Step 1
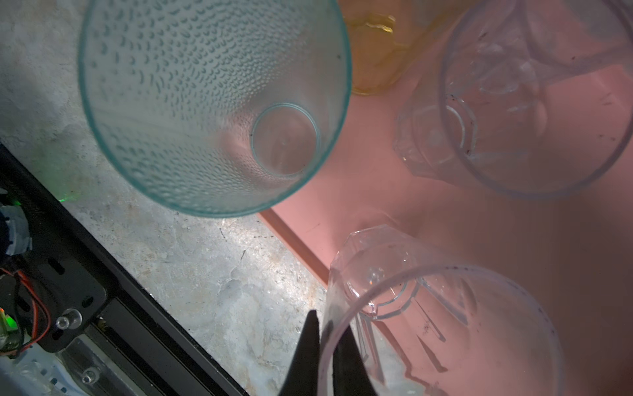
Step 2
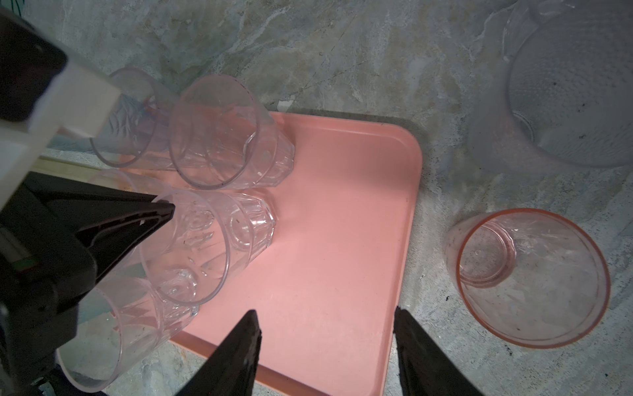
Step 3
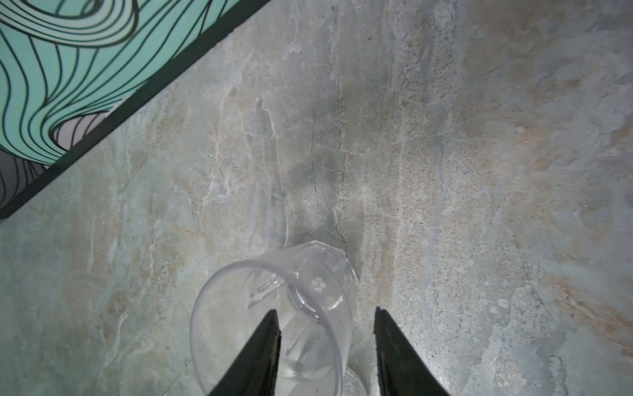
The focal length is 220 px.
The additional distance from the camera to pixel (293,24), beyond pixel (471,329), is 0.042 m.
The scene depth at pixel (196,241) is 0.238 m.
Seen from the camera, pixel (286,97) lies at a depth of 0.205 m.
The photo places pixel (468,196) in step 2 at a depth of 0.210 m.
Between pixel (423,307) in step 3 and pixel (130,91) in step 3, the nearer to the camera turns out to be pixel (423,307) in step 3.
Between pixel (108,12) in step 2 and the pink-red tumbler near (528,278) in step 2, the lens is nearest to the pink-red tumbler near (528,278) in step 2.
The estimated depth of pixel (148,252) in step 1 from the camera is 0.188 m.
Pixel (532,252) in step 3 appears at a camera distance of 0.149 m.
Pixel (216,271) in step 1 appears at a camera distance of 0.189 m.
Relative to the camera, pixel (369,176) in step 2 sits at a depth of 0.230 m.
